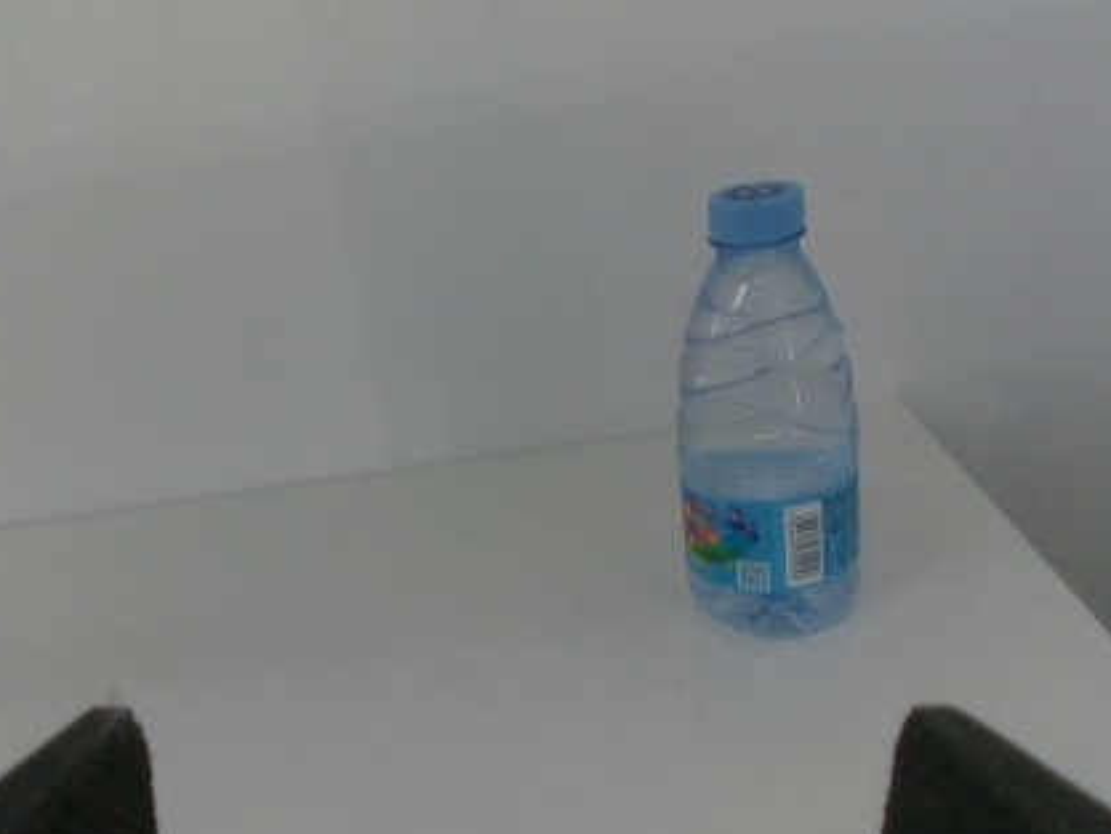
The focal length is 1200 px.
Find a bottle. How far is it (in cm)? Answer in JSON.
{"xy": [765, 419], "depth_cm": 41.4}
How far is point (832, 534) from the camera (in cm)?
43.1
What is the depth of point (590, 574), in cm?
52.4
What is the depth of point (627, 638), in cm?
47.6
